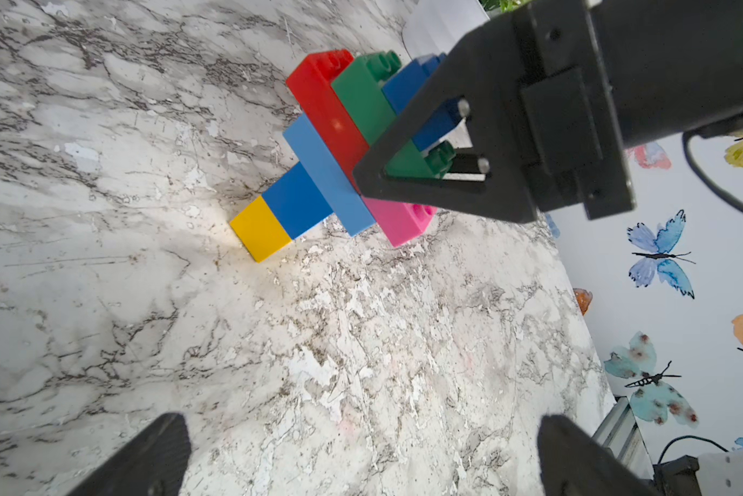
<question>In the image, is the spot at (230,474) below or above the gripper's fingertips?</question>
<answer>The spot at (230,474) appears below the gripper's fingertips in the image.</answer>
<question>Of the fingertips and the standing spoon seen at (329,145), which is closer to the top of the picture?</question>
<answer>The standing spoon seen at (329,145) is closer to the top edge than the fingertips.</answer>
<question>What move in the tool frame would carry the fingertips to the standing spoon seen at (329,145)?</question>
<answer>Move 1.4 centimetres left, 4.0 centimetres up and 10.9 centimetres forward.</answer>
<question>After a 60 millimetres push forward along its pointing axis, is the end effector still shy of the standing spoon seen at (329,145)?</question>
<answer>yep</answer>
